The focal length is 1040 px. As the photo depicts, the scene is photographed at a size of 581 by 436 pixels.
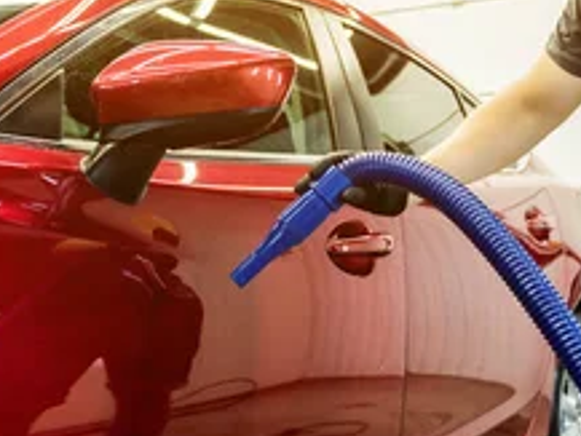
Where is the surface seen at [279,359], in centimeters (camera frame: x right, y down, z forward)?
(-2, 23, 170)

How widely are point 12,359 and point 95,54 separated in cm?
54

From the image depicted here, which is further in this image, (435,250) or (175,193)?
(435,250)

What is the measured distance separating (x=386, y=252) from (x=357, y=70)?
520 millimetres

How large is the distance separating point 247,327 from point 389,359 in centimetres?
44

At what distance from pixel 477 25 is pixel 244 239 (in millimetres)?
5247

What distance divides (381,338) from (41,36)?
0.84 metres

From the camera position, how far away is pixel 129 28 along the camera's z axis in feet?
5.64

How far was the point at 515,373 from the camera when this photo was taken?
2524mm

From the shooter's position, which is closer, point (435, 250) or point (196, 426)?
point (196, 426)

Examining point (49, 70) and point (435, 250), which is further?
point (435, 250)

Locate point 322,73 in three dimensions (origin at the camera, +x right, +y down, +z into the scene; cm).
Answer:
(7, -31, 222)

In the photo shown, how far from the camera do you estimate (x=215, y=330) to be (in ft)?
5.18

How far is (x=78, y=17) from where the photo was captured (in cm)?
162

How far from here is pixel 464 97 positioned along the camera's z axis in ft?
9.68

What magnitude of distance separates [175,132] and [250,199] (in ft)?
1.18

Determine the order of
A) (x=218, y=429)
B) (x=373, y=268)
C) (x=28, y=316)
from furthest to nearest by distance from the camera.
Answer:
1. (x=373, y=268)
2. (x=218, y=429)
3. (x=28, y=316)

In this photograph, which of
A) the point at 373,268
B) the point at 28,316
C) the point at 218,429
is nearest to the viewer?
the point at 28,316

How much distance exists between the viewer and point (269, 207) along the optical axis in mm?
1766

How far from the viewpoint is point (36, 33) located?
61.1 inches

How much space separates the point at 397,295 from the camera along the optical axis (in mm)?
2027

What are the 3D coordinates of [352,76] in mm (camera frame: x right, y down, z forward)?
(138, -315, 2307)

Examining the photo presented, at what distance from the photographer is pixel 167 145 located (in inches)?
56.3
